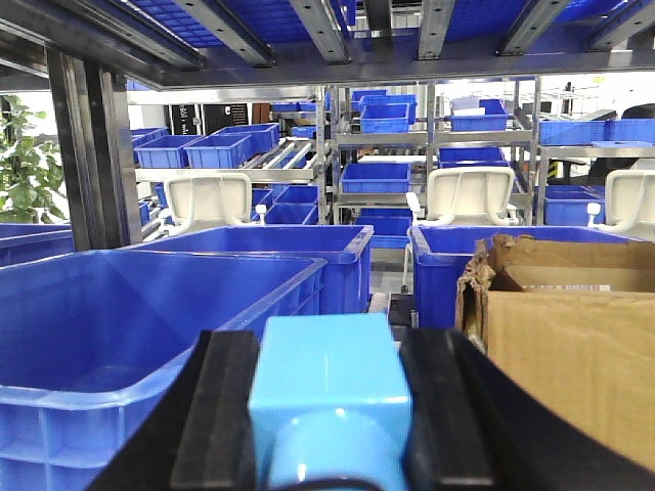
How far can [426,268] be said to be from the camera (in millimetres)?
648

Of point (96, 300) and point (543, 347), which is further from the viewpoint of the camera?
point (96, 300)

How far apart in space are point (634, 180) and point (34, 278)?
78.82 inches

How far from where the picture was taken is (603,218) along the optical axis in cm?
215.7

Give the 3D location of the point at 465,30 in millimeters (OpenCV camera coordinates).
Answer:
(225, -327, 831)

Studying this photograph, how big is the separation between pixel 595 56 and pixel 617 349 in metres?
0.72

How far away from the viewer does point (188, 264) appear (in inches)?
25.39

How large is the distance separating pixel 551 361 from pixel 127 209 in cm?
75.0

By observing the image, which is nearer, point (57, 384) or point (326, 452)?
point (326, 452)

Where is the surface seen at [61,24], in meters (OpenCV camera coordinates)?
(-0.353, -0.276, 0.681)

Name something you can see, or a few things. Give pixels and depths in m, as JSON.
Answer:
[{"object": "light blue block", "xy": [328, 373], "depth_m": 0.094}, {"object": "cardboard box", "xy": [563, 349], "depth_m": 0.291}]

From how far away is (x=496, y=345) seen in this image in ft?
0.98

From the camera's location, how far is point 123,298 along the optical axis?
0.66 m

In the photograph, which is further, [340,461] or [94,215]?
[94,215]

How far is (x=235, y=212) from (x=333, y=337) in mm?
2011

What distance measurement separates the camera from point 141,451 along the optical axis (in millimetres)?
75

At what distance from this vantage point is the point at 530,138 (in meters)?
2.52

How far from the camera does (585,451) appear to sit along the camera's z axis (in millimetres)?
72
